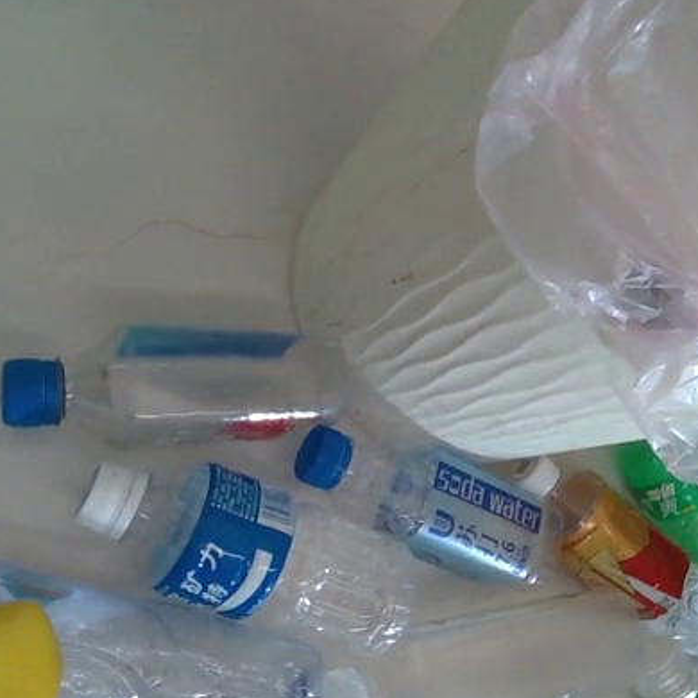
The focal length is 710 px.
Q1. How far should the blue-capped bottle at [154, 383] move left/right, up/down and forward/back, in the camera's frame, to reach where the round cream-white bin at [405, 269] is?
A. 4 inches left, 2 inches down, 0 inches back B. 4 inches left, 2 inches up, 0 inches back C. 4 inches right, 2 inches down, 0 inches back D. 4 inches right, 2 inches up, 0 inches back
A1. D

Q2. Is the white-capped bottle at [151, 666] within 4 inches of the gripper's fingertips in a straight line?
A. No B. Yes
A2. A

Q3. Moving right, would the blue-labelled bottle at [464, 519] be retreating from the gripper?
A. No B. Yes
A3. B

